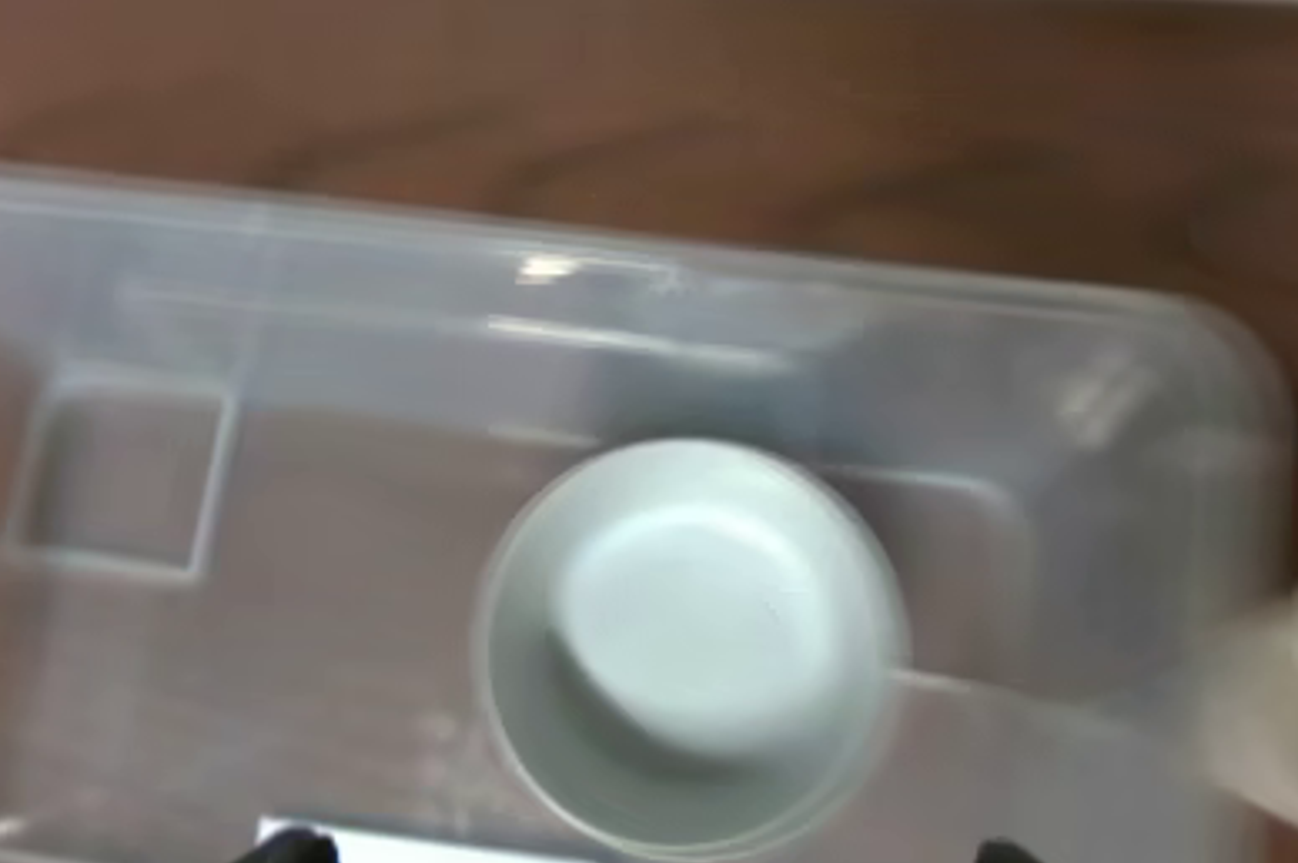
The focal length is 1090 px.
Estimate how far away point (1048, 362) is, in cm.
26.6
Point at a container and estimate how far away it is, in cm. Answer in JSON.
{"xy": [51, 637], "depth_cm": 38.2}
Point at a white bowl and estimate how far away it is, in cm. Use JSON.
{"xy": [690, 643], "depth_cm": 35.9}
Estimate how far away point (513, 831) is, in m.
0.357
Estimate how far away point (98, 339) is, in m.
0.364
